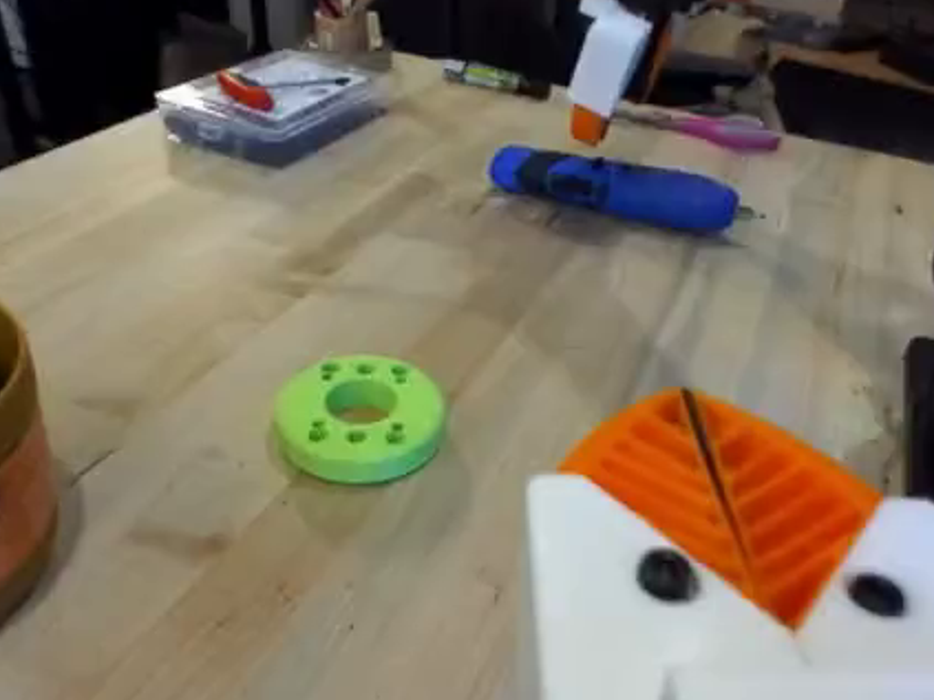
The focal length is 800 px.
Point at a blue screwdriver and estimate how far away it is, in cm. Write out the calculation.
Pixel: (663, 197)
Endpoints: (490, 162), (756, 215)
Size in pixels = sqrt((756 - 490)^2 + (215 - 162)^2) = 271 px
Actual size ≈ 23.8 cm
Depth = focal length * actual size / size in pixels = 800 * 23.8 / 271 = 70.3 cm
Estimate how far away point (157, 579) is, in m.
0.346
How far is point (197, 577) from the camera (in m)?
0.349
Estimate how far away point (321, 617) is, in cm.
33.8
